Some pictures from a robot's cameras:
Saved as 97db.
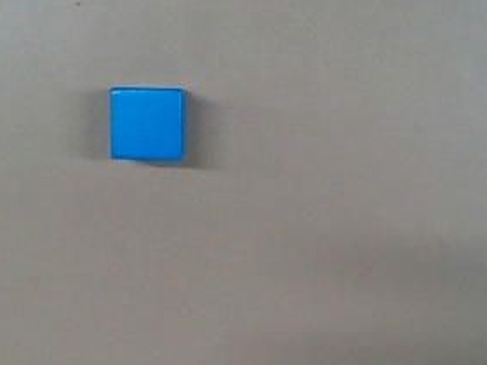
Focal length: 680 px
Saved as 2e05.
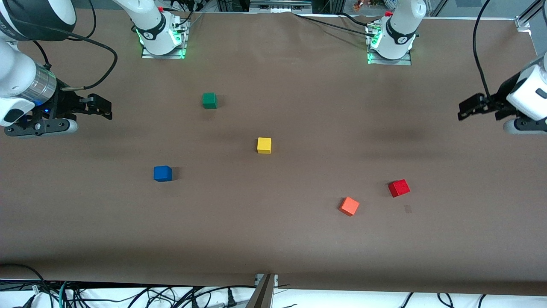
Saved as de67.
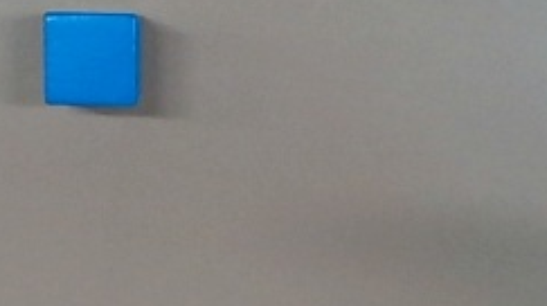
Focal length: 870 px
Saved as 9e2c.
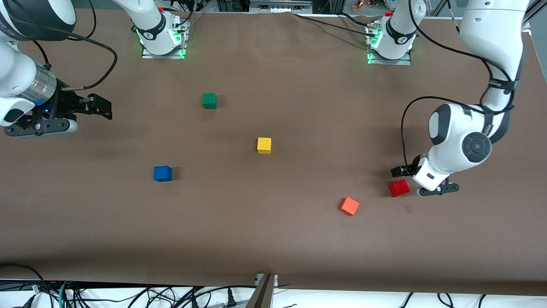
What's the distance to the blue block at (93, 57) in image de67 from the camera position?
465 millimetres
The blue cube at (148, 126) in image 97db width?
54 millimetres
